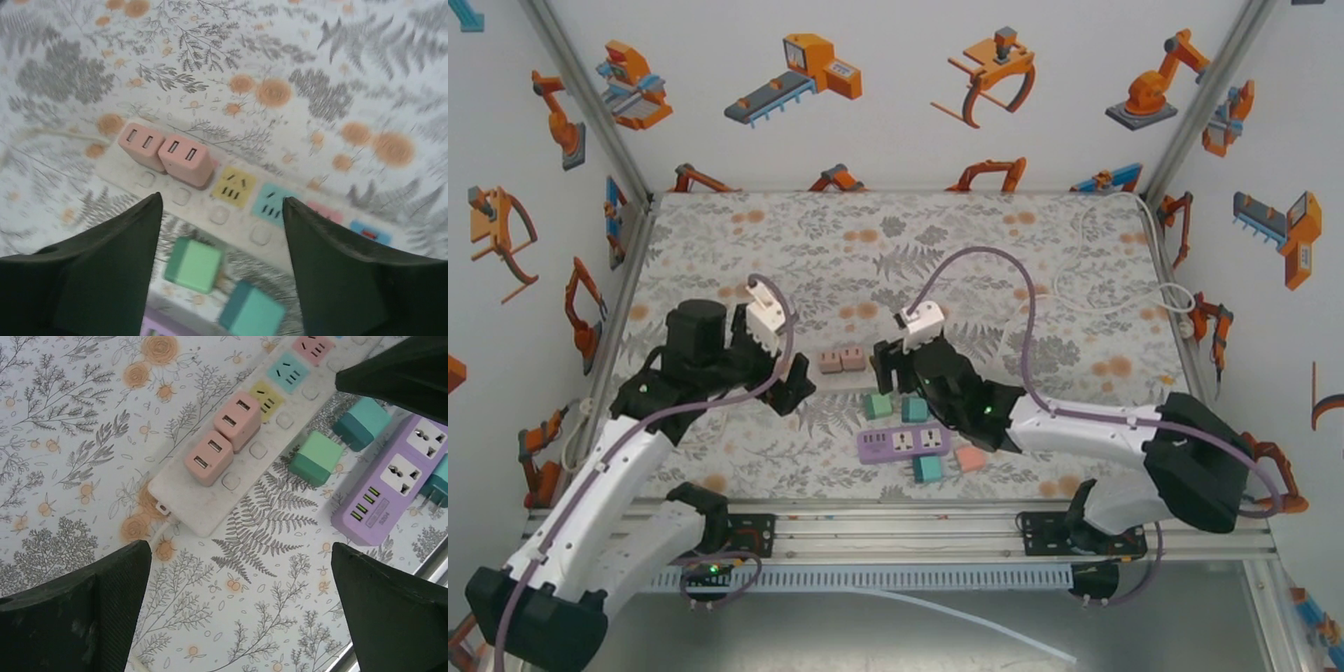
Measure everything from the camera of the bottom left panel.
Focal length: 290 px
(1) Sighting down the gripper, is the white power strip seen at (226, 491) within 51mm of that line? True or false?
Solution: false
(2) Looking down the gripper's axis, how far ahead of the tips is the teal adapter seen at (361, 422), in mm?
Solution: Roughly 188mm ahead of the tips.
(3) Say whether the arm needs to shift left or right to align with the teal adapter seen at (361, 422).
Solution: It's right for the teal adapter seen at (361, 422).
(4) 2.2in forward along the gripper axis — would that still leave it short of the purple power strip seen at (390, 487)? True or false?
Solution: true
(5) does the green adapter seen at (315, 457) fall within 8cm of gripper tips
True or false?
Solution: false
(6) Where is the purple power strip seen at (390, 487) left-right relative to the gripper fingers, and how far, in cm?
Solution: Roughly 15.3cm to the right.
